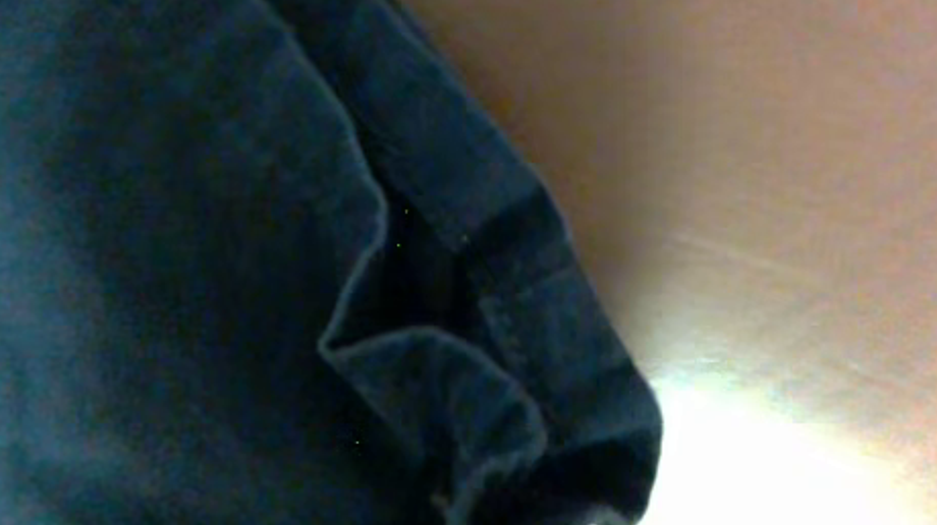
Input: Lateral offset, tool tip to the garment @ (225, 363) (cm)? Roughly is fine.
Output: left 4 cm
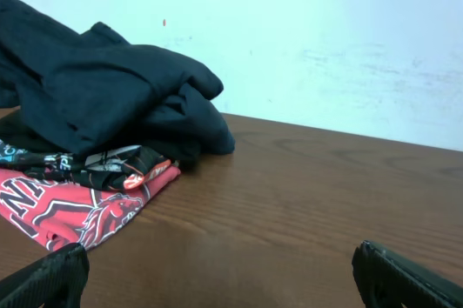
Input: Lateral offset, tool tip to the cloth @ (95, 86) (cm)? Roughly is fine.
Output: left 12 cm
